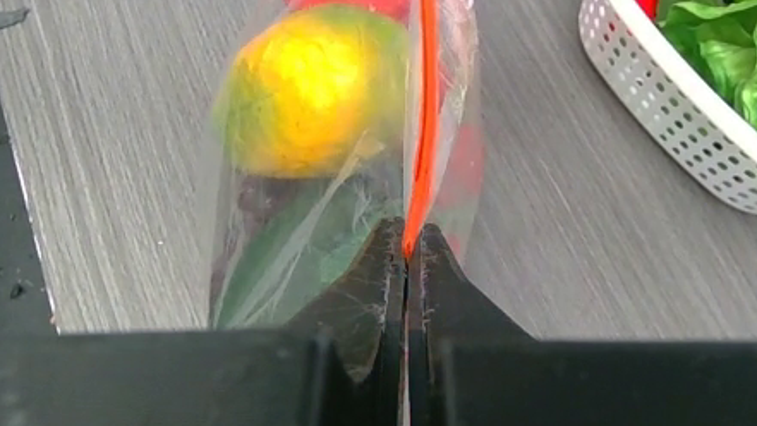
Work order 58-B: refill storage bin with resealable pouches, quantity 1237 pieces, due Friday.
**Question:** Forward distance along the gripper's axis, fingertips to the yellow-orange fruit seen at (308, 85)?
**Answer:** 3.4 inches.

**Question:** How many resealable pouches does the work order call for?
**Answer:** The work order calls for 1237 pieces.

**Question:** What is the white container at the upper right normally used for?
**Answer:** Draining or holding washed food

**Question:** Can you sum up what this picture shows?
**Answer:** A dark two-fingered gripper holds the orange-edged opening of a clear plastic bag of colourful produce on a grey surface, beside a white basket of leafy greens.

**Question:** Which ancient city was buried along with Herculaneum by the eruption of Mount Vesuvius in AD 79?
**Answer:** Pompeii

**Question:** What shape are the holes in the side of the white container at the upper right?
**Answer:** Small and round

